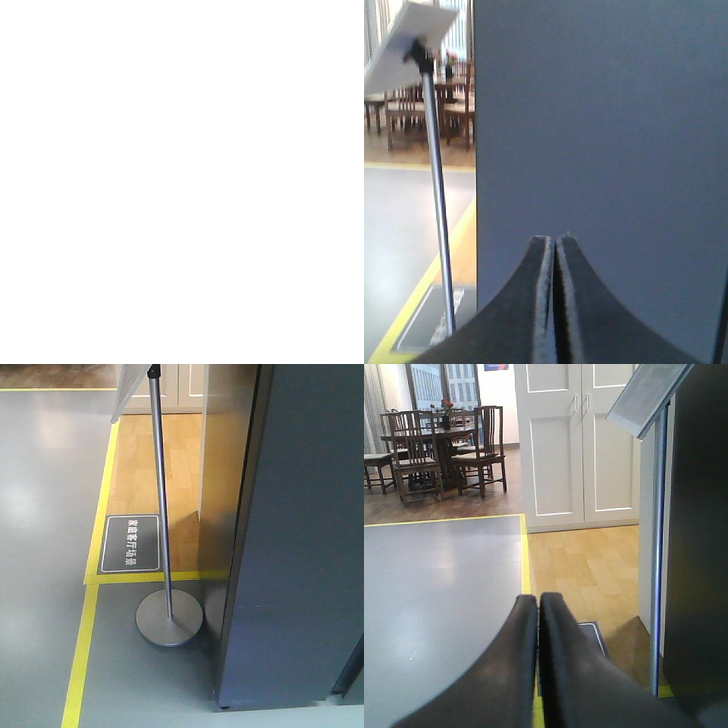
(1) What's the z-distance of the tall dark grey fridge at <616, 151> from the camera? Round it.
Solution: around 0.53 m
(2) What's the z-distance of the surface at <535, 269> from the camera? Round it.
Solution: around 0.09 m
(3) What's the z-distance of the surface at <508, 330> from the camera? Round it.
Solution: around 0.07 m
